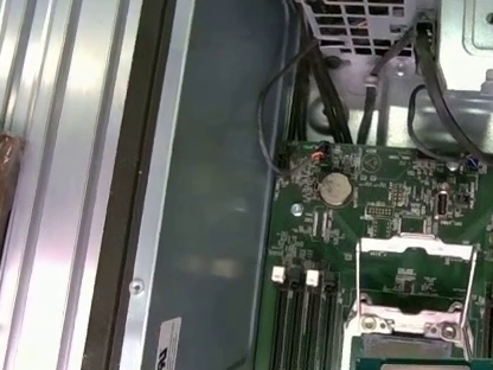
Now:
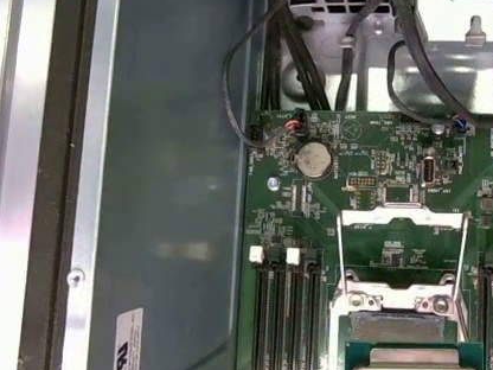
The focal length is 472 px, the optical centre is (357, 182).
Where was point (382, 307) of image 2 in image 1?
[393, 331]
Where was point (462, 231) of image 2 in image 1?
[471, 263]
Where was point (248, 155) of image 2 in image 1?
[274, 182]
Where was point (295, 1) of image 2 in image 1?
[325, 43]
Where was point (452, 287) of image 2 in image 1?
[459, 315]
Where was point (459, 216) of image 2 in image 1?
[469, 248]
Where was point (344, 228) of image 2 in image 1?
[362, 254]
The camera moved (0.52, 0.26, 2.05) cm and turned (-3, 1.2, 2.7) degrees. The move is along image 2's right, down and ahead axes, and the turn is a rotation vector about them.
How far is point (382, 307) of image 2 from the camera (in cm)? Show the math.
Match in image 1: (393, 331)
Lens distortion: small
Without the rotation = (393, 331) rotated by (3, -1.2, -2.7) degrees = (389, 302)
Disparity in x = 389 − 382 = 7 px, too small to triangulate
Depth by eye ≈ 25.6 cm
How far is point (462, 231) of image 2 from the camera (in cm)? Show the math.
Match in image 1: (471, 263)
Lens distortion: small
Without the rotation = (471, 263) rotated by (3, -1.2, -2.7) degrees = (463, 232)
Disparity in x = 463 − 462 = 1 px, too small to triangulate
Depth by eye ≈ 26.2 cm
